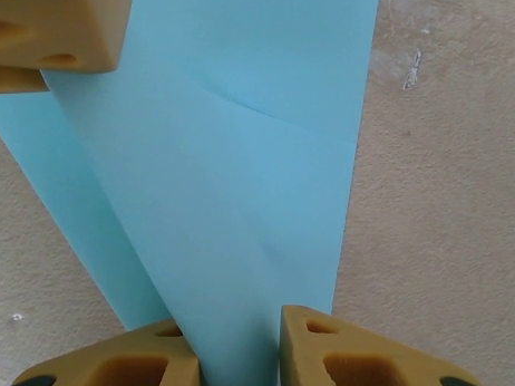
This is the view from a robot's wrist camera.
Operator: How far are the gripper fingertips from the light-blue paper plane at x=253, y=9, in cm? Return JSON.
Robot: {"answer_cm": 7.5}
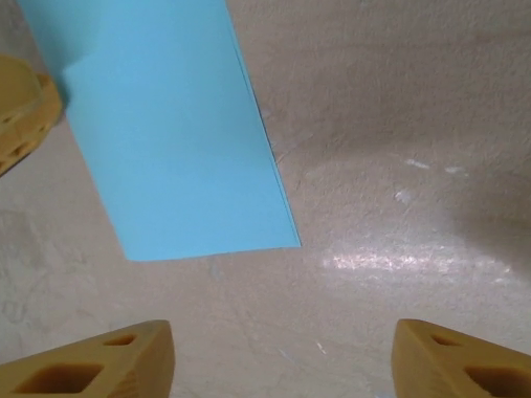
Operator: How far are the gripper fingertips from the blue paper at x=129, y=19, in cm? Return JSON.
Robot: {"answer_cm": 12.3}
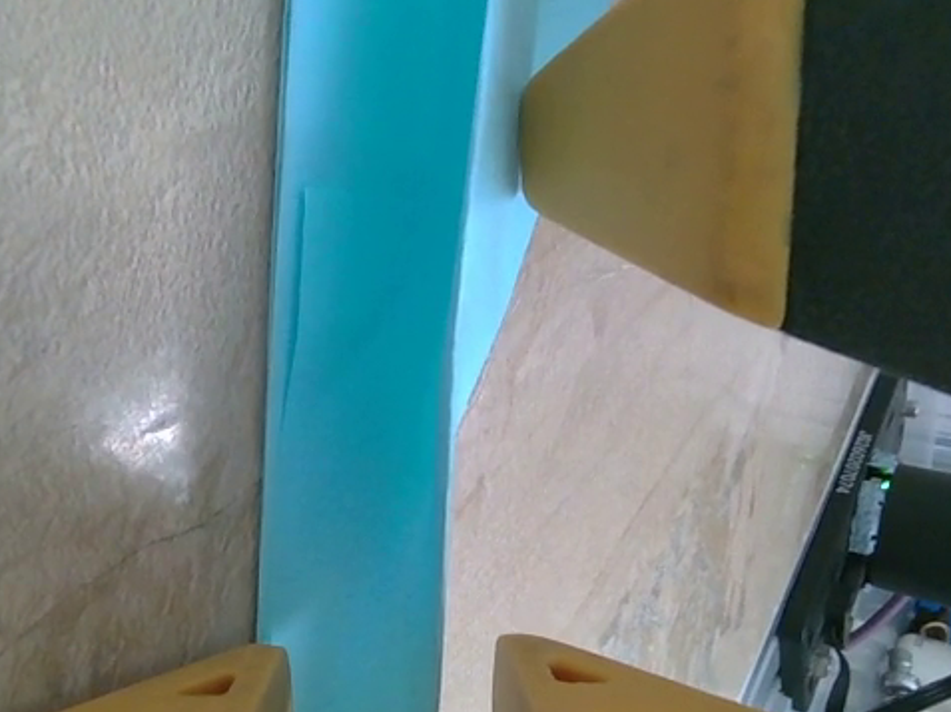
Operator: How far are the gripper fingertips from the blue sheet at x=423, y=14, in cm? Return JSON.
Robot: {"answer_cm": 7.7}
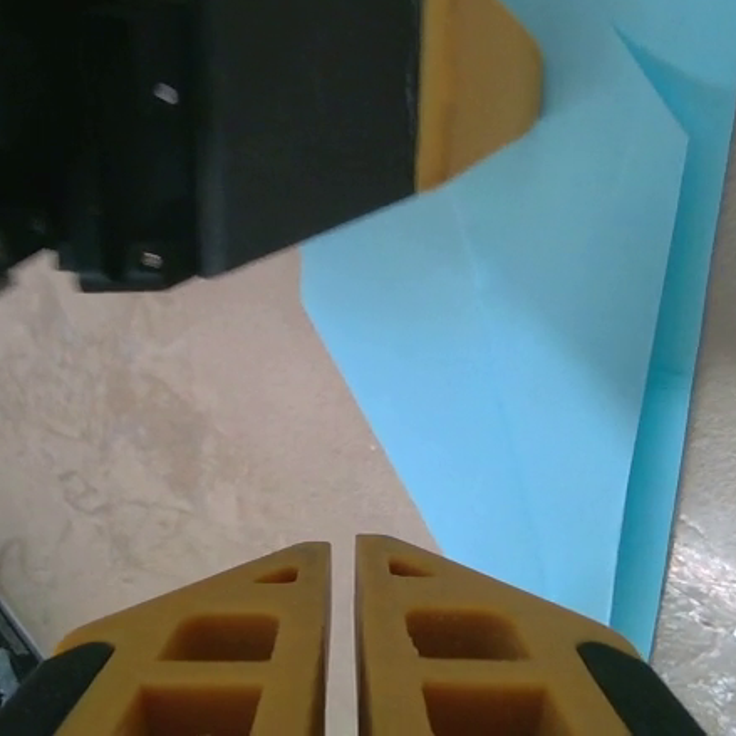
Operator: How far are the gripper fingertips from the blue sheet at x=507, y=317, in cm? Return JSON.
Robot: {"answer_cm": 6.8}
